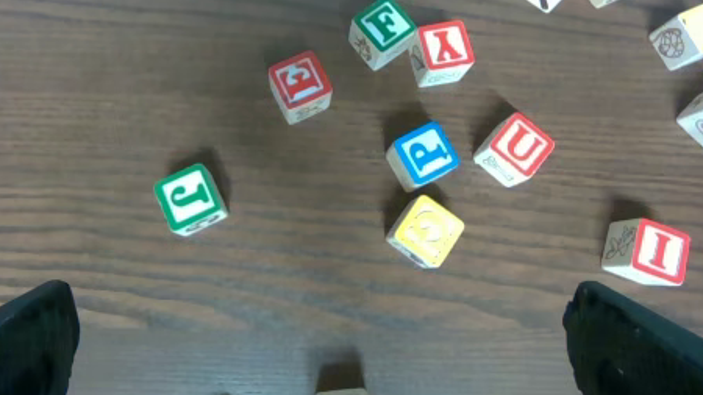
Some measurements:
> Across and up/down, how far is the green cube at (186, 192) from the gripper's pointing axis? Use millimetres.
Left by 73 millimetres, down by 83 millimetres
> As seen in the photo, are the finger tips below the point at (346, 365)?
No
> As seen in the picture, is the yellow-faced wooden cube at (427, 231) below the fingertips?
No
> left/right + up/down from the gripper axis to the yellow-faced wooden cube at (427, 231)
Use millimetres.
Right by 61 millimetres, down by 103 millimetres
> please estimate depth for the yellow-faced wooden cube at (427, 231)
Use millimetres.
283 millimetres
